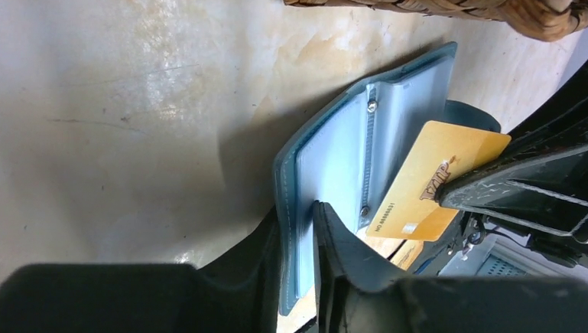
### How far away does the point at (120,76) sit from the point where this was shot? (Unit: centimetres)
Around 8.5 cm.

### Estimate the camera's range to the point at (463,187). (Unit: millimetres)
Roughly 183 mm from the viewpoint.

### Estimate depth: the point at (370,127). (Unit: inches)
About 6.5 in from the camera.

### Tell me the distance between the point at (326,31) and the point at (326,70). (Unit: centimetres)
Looks like 1.5 cm.

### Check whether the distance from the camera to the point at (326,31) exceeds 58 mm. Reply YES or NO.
YES

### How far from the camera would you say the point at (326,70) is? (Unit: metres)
Roughly 0.139 m.

